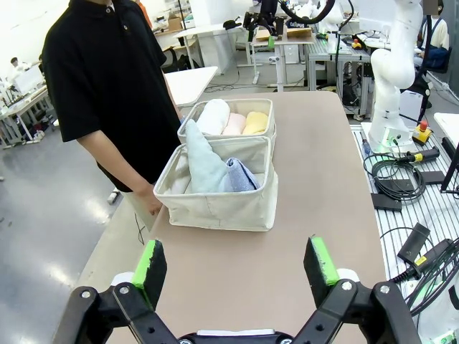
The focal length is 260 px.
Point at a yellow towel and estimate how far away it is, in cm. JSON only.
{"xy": [257, 120], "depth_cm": 86.2}
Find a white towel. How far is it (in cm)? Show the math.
Location: (212, 121)
Opposite edges: (203, 111), (227, 124)
Size in pixels = sqrt((227 - 203)**2 + (124 - 111)**2) = 27 px
Actual size ~ 8.9 cm
Depth = focal length * actual size / size in pixels = 260 * 8.9 / 27 = 85.7 cm
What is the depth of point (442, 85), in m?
2.80
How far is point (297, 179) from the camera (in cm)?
73.2
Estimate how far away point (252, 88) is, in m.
3.60
